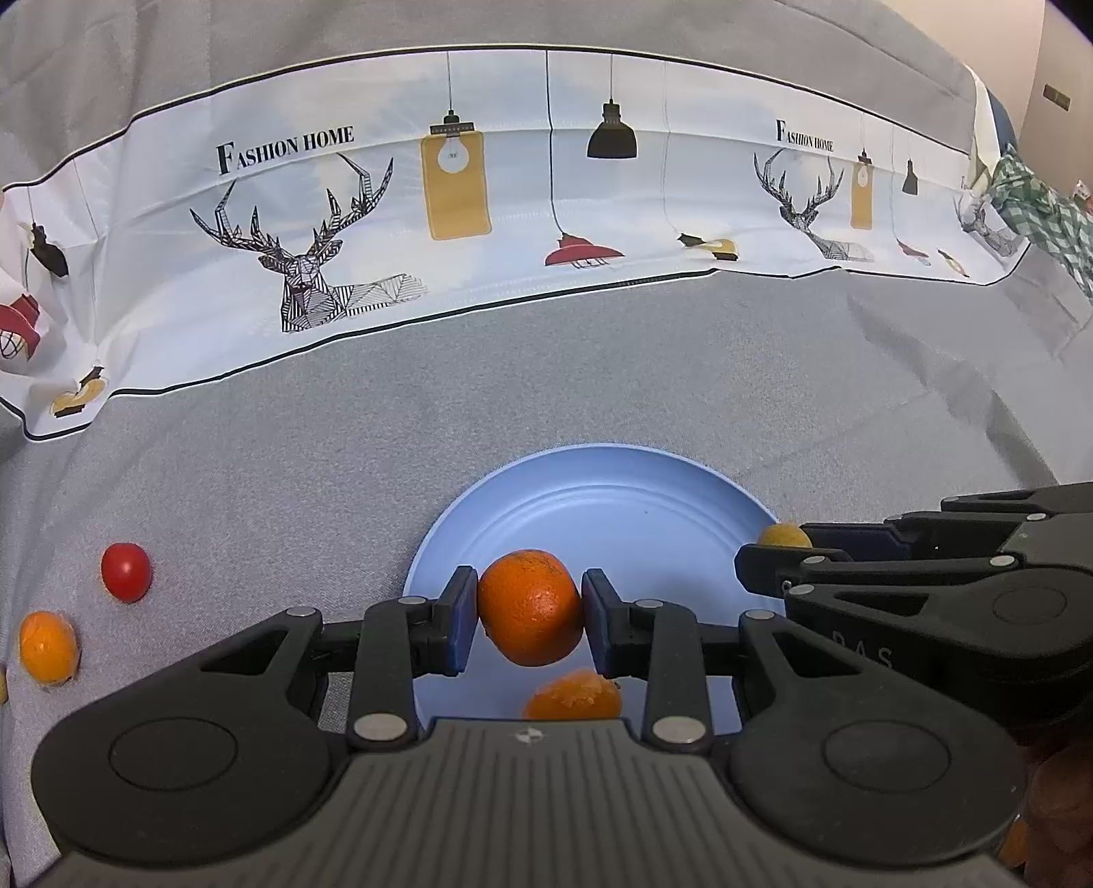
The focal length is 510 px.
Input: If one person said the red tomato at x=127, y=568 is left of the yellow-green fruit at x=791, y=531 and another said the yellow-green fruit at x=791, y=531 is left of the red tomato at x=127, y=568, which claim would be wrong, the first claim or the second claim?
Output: The second claim.
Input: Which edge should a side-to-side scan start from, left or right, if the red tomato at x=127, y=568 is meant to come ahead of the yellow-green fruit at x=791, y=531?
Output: Left.
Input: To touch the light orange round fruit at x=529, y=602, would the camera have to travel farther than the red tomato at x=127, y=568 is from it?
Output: No.
